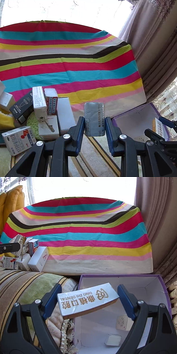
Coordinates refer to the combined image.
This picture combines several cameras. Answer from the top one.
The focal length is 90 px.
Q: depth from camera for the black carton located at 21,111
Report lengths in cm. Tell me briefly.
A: Measured from the camera, the black carton located at 21,111 is 16 cm away.
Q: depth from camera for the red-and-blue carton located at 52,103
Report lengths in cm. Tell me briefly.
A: Measured from the camera, the red-and-blue carton located at 52,103 is 18 cm away.
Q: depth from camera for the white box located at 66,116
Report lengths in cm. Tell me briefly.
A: Measured from the camera, the white box located at 66,116 is 20 cm away.
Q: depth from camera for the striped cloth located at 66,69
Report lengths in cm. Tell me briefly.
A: Measured from the camera, the striped cloth located at 66,69 is 36 cm away.
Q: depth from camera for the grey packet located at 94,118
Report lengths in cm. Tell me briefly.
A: Measured from the camera, the grey packet located at 94,118 is 11 cm away.
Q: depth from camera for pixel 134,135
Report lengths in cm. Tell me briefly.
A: Measured from the camera, pixel 134,135 is 36 cm away.
